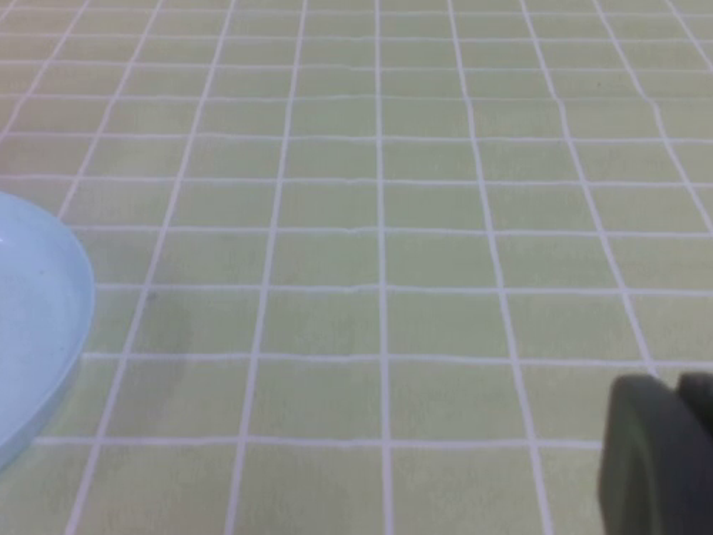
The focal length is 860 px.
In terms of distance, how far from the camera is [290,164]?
0.42 metres

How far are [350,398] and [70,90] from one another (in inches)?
10.39

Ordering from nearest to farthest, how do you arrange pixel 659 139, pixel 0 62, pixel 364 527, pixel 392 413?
pixel 364 527, pixel 392 413, pixel 659 139, pixel 0 62

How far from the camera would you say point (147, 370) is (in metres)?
0.32

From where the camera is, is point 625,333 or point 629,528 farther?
point 625,333

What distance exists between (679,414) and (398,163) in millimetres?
323

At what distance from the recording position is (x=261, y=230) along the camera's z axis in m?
0.38

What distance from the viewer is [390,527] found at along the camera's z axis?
266 millimetres

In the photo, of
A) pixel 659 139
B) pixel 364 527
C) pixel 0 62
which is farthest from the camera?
pixel 0 62

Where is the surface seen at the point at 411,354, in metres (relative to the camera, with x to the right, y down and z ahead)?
(0.020, 0.032, 0.321)

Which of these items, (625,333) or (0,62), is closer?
(625,333)

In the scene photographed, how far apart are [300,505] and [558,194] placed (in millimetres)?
201

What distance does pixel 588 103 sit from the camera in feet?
1.52

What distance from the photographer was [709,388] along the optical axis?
111mm

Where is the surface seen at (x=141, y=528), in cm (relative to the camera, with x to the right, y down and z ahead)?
(-6.6, 8.0, 26.5)

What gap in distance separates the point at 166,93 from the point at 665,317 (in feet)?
0.92

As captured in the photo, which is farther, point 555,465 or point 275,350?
point 275,350

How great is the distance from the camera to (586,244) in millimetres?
372

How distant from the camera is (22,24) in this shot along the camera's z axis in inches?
20.80

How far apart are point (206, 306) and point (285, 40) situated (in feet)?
0.76

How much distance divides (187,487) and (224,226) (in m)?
0.14

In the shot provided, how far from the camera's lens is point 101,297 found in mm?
345

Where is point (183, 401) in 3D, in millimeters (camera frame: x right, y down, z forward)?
(-61, 47, 303)
